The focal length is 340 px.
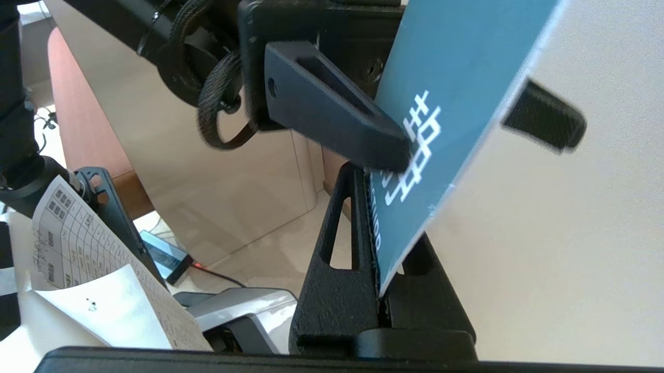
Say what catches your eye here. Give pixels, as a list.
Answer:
- card (456, 77)

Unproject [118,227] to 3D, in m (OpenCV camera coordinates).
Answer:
(-0.328, 0.062, 0.513)

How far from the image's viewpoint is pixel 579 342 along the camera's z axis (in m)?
0.442

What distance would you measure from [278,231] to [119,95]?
0.575 metres

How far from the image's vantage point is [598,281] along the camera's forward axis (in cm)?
36.6

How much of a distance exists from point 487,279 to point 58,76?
1233 mm

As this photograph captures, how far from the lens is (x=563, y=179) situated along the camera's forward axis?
340mm

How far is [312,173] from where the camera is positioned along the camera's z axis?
1.030m

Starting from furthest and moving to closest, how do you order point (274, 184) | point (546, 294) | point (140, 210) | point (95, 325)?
point (274, 184), point (140, 210), point (546, 294), point (95, 325)

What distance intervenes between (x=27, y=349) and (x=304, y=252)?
0.824m

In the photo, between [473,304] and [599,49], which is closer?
[599,49]

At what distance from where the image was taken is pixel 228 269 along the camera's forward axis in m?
1.003

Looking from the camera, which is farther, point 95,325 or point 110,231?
point 110,231

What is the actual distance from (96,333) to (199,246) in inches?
29.38

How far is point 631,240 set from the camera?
0.312 m

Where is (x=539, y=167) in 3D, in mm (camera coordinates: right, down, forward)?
(222, -21, 358)

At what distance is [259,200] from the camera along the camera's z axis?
955 millimetres

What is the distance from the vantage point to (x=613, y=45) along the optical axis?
9.91 inches
